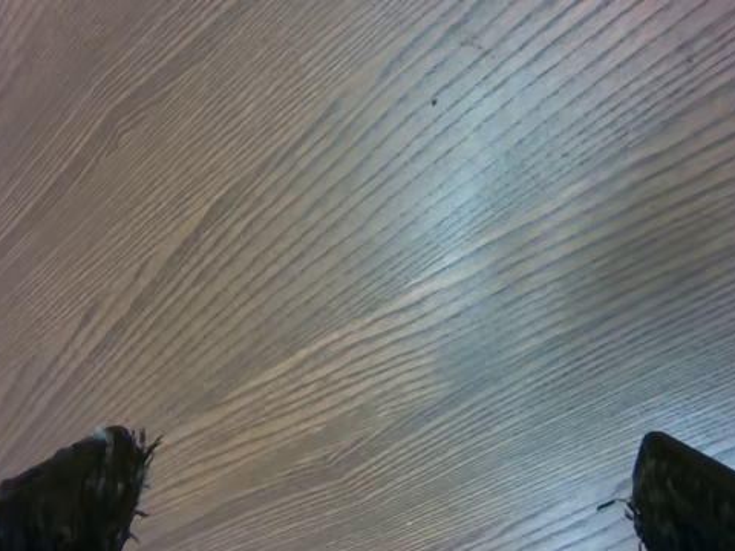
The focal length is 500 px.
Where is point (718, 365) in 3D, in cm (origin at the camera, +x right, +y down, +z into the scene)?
(18.8, 4.8, 25.3)

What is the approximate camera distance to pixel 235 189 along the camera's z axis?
0.343 meters

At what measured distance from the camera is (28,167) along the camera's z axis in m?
0.410

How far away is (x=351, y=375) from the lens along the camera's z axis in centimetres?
33.7

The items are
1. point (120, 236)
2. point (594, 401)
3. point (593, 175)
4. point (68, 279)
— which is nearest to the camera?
point (593, 175)

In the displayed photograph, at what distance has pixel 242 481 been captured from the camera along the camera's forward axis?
1.278 ft

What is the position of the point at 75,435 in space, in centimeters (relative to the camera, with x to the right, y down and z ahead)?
(-25.6, 14.1, 45.0)

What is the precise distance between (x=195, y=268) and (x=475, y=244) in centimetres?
20.4

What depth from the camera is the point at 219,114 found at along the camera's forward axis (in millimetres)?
337

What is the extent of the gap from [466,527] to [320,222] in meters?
0.223

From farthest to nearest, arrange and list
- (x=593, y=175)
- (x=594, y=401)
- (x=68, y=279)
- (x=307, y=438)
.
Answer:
(x=68, y=279), (x=307, y=438), (x=594, y=401), (x=593, y=175)

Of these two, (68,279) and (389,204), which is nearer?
(389,204)

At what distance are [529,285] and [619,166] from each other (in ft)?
0.263

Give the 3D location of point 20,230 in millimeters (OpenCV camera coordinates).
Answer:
(-288, -38, 426)

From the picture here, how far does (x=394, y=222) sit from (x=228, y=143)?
127 mm

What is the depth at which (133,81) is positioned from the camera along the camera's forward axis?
1.173ft

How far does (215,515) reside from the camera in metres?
0.407

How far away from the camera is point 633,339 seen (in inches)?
10.50

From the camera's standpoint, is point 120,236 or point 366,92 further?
point 120,236

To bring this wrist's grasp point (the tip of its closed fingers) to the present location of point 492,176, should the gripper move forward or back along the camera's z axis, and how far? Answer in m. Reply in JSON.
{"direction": "forward", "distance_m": 0.184}

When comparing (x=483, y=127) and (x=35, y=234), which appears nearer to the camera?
(x=483, y=127)

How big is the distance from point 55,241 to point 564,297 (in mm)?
391

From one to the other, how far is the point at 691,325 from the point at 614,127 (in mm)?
113

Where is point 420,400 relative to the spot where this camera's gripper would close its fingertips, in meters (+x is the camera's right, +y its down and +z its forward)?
(0.030, 0.046, 0.226)

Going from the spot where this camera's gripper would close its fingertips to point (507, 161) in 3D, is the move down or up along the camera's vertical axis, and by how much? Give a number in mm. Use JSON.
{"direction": "up", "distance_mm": 99}

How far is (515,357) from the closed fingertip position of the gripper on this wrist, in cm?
21.6

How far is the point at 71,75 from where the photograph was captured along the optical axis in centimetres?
37.7
